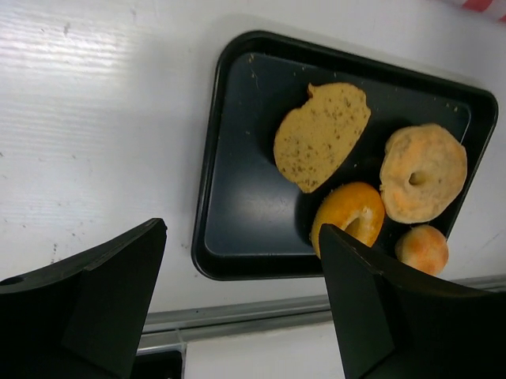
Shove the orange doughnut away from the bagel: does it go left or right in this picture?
left
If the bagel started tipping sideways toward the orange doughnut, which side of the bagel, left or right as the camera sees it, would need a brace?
left
